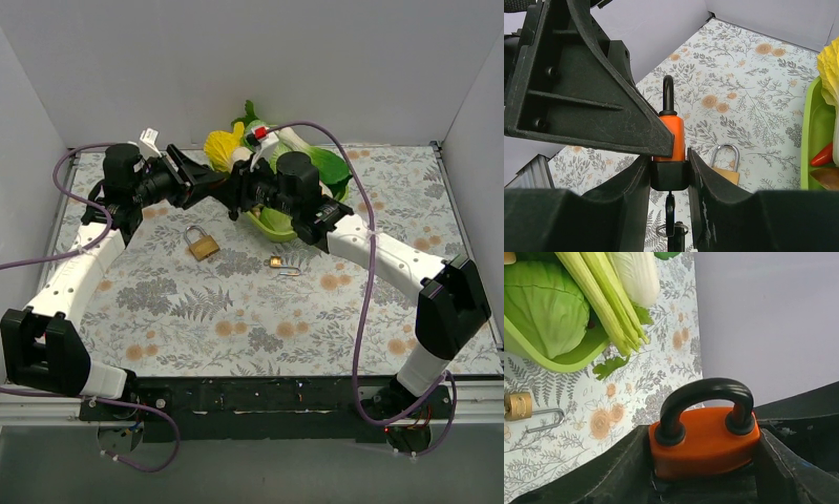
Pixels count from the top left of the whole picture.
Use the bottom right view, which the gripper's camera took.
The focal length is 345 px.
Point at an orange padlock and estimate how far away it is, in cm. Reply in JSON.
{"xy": [704, 440], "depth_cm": 13.4}
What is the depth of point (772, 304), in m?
0.777
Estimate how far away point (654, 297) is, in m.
0.414
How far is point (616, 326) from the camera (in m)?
0.376
